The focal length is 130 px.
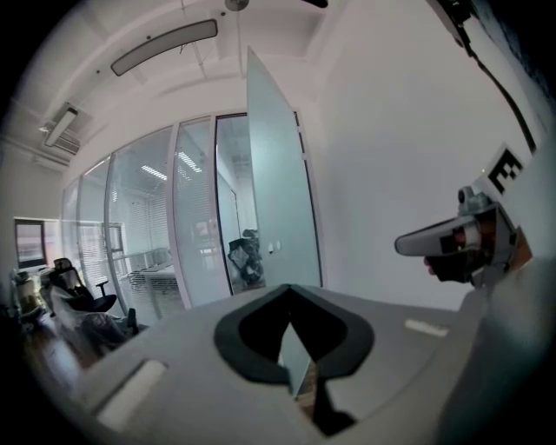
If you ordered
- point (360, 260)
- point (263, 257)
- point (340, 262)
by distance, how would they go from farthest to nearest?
point (340, 262) → point (360, 260) → point (263, 257)

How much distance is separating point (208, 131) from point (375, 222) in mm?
1640

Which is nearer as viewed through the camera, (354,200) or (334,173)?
(354,200)

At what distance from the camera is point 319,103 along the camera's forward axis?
1180 millimetres

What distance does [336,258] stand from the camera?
115.3cm

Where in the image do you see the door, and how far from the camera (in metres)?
(276, 201), 0.559 metres

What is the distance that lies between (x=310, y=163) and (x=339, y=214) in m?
0.544

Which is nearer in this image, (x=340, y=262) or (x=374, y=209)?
(x=374, y=209)

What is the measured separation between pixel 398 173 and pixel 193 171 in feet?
5.016

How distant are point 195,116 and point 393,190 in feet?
6.049

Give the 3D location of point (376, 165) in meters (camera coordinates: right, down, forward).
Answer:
(0.628, -0.370, 0.725)

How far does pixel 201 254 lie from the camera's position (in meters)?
1.000

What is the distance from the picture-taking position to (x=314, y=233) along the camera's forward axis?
1.155 meters

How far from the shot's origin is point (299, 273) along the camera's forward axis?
0.719 m

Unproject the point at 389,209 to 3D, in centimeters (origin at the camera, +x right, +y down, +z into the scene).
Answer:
(66.8, -7.0, 68.2)

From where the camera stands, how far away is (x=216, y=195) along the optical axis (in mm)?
1047

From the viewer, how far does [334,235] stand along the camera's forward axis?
1.159 m

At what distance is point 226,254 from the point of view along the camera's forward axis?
105.3 centimetres
